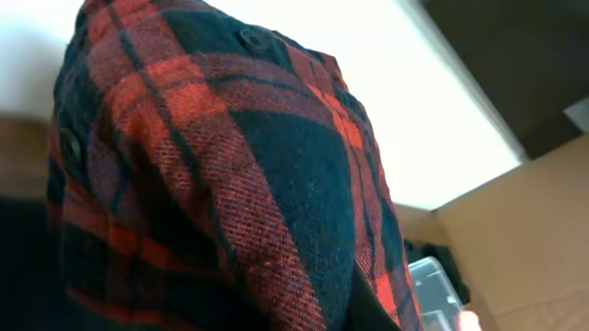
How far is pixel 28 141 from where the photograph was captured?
0.334 meters

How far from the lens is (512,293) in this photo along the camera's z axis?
102.6 centimetres

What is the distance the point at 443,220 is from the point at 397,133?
74.9cm

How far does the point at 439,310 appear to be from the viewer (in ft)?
1.874

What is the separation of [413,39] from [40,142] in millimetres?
523

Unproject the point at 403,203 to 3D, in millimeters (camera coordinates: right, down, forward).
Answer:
(389, 136, 1086)

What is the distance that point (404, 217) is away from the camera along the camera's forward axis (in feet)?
3.325

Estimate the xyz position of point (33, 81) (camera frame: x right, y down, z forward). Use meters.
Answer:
(-0.289, -0.093, 0.324)

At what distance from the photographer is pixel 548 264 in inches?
38.58

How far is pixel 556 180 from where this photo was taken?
1020mm

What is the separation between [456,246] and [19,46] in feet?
4.416

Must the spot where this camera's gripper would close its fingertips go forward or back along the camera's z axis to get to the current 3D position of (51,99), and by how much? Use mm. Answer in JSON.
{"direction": "forward", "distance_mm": 251}

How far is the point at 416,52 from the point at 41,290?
1.838ft

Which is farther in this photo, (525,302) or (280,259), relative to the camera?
(525,302)

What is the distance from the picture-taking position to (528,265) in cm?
101.4

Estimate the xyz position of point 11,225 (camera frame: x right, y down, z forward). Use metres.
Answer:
(-0.258, 0.054, 0.268)

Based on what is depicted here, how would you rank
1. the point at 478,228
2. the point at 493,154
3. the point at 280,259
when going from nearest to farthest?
1. the point at 280,259
2. the point at 493,154
3. the point at 478,228

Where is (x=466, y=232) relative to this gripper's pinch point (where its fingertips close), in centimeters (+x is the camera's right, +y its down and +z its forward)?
(67.1, 22.7, 107.9)

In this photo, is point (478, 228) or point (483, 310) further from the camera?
point (478, 228)

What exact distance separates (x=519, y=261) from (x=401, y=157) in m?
0.665

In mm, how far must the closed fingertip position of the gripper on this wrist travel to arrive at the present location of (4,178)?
359

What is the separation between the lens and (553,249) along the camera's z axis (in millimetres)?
982

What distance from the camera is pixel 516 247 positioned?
1.049 meters

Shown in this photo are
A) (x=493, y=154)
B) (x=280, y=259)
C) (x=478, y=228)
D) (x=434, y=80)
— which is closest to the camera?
(x=280, y=259)

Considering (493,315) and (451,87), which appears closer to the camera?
(451,87)

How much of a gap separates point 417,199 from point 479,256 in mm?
320

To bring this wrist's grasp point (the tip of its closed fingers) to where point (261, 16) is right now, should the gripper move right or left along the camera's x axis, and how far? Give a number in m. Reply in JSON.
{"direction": "left", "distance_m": 0.042}
